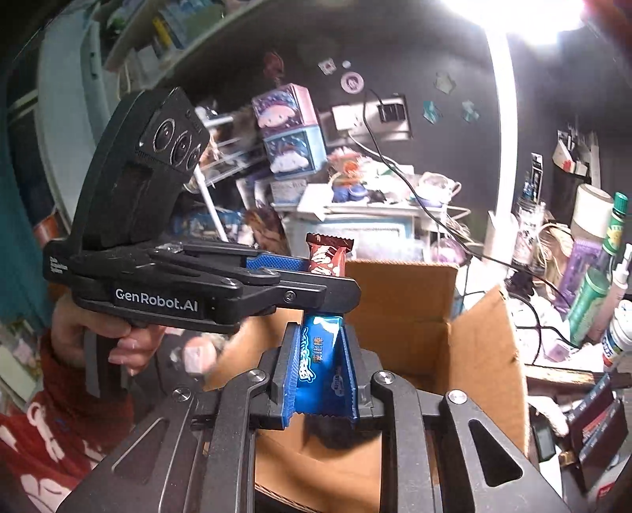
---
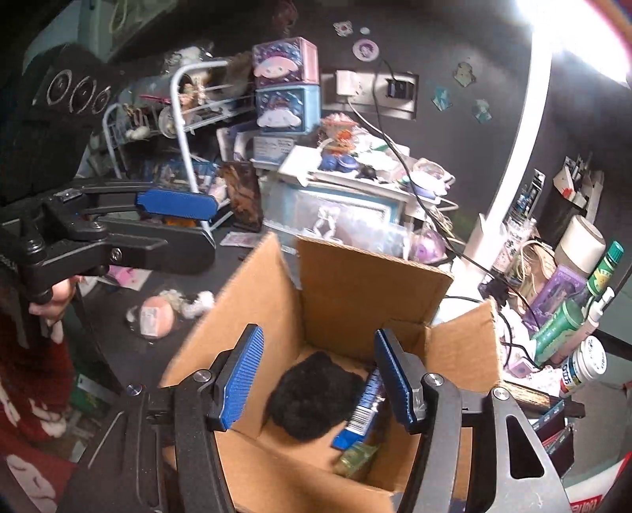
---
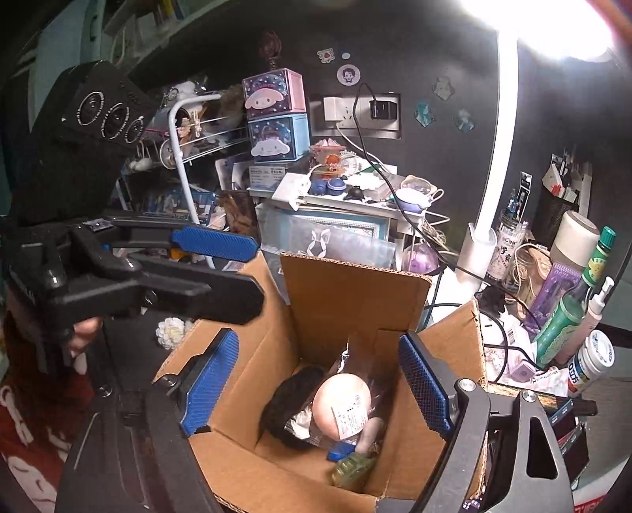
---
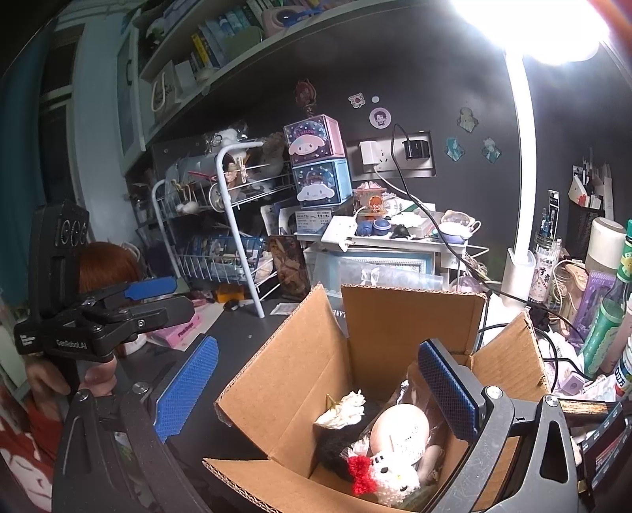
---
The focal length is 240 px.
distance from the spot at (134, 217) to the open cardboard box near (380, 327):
115.4 cm.
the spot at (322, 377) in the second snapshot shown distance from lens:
23.3 cm.
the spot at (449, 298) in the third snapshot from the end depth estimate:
27.0 cm.
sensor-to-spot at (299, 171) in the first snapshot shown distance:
43.0 cm.
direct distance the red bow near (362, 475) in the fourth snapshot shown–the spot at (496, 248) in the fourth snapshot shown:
49.1 cm.
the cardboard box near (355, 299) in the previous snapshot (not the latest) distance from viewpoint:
21.5 cm.
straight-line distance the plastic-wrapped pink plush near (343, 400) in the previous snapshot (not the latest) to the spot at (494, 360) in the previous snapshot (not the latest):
23.3 cm.
